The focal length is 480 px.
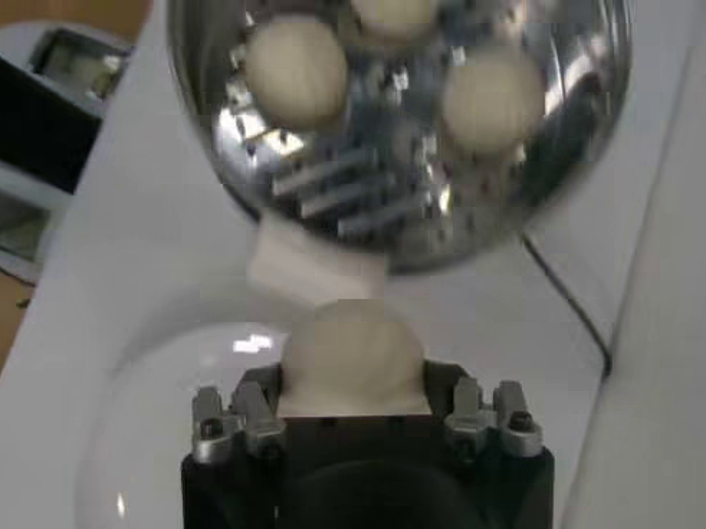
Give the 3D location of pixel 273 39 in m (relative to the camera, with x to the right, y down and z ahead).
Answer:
(-0.054, -0.152, 0.321)

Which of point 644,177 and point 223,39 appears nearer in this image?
point 223,39

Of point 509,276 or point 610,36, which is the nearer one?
point 610,36

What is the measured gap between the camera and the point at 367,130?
365mm

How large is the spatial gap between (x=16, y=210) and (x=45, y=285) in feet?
2.457

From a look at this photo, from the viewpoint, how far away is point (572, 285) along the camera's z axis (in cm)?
52.0

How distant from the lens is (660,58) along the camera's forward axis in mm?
563

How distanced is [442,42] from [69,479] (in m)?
0.528

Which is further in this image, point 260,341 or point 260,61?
point 260,341

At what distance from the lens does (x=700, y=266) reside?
0.440 m

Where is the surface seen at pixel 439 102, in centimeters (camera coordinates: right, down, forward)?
(6.6, -12.5, 36.9)

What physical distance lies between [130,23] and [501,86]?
3.838 feet

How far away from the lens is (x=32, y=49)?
1.040 metres

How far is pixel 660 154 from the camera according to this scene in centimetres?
54.9

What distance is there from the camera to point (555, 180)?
32.2cm

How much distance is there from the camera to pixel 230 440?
5.96 inches

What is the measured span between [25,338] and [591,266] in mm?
602
